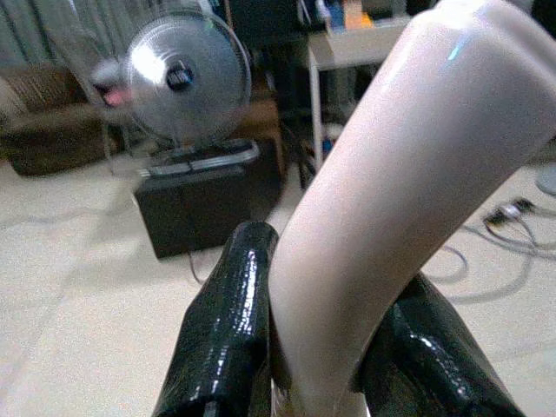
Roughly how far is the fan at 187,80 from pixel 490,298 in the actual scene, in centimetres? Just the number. 105.3
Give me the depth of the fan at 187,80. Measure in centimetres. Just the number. 106.7
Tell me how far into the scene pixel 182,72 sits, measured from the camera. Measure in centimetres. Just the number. 106.1
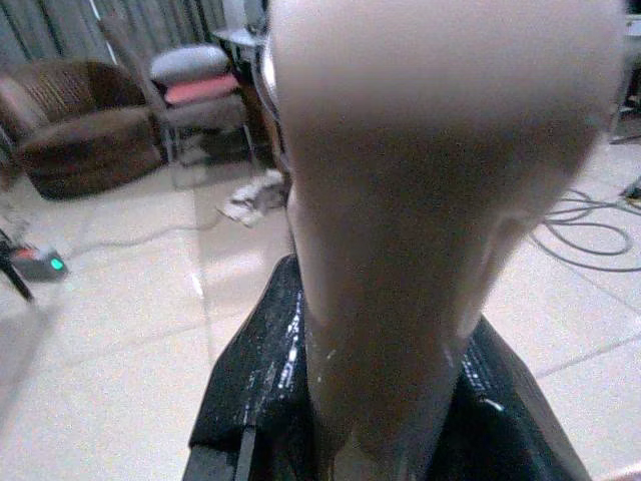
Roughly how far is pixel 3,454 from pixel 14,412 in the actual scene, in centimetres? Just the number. 11.1
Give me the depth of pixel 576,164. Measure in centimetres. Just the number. 6.3
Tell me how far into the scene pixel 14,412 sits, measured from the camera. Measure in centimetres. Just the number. 96.7
